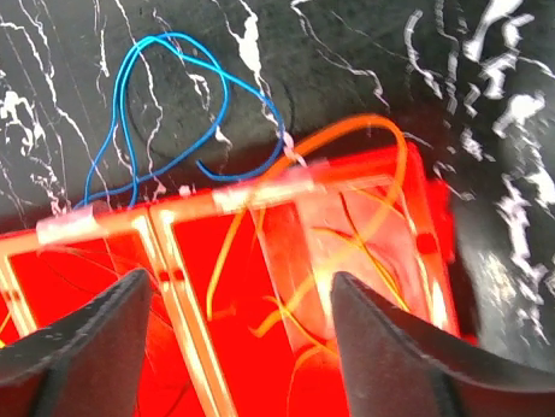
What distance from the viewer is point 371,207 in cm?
25.7

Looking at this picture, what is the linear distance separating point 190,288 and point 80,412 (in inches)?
5.45

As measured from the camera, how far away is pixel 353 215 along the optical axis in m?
0.262

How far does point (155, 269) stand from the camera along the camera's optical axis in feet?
0.735

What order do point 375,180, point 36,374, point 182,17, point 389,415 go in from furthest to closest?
point 182,17 → point 375,180 → point 389,415 → point 36,374

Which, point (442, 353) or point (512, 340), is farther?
point (512, 340)

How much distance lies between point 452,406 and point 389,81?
7.81 inches

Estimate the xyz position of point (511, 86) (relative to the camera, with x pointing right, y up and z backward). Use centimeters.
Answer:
(10.5, 5.5, -22.1)

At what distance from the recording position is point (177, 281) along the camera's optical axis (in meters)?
0.220

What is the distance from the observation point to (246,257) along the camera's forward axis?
269 millimetres

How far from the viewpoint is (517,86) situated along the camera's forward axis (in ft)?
0.722

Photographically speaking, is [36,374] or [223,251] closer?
[36,374]

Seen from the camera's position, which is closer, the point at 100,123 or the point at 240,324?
the point at 240,324

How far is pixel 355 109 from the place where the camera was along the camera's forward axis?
24.7 cm

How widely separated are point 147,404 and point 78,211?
0.185 m

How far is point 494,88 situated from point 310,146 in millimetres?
93

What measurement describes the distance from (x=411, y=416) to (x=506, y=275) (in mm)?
193

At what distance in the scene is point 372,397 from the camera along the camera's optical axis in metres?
0.101

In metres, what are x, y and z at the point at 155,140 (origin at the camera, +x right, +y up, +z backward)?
(-0.077, 0.043, -0.295)

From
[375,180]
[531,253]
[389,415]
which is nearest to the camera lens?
[389,415]

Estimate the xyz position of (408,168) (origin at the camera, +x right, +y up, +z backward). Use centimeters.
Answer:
(4.6, 1.4, -16.9)

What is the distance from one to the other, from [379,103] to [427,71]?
0.086 feet

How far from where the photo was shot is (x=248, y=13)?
251mm
